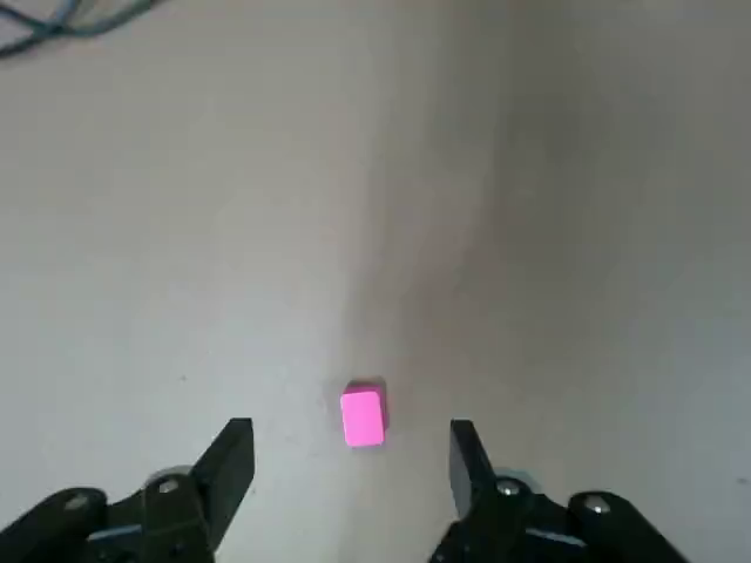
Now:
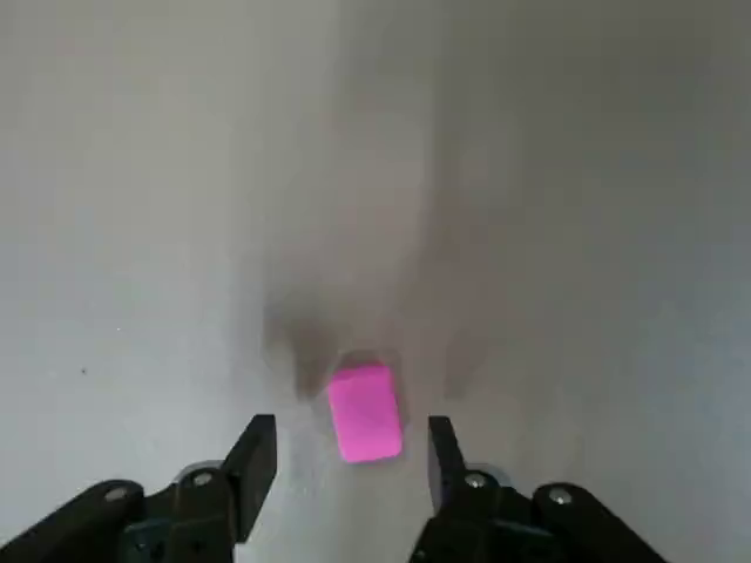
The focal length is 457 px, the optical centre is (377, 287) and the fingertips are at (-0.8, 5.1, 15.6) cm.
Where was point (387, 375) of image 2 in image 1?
[379, 392]
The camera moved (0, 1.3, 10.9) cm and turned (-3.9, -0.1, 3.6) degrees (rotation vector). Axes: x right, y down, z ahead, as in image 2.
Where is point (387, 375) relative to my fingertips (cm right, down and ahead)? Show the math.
Same point in image 1: (379, 392)
Lens distortion: small, but the point shifts too little to triangulate reliably
Depth ≈ 16.7 cm
Right of the camera = (x − centre x) × depth / focal length = (387 − 377) × 16.7 / 457 = 0.4 cm
Down from the camera = (y − centre y) × depth / focal length = (375 − 287) × 16.7 / 457 = 3.2 cm
Offset = (right, down, depth) − fingertips = (0.4, 3.2, 16.7) − (-0.8, 5.1, 15.6) = (1.2, -1.9, 1.1) cm
If I closed now, would that point be between the fingertips? maybe
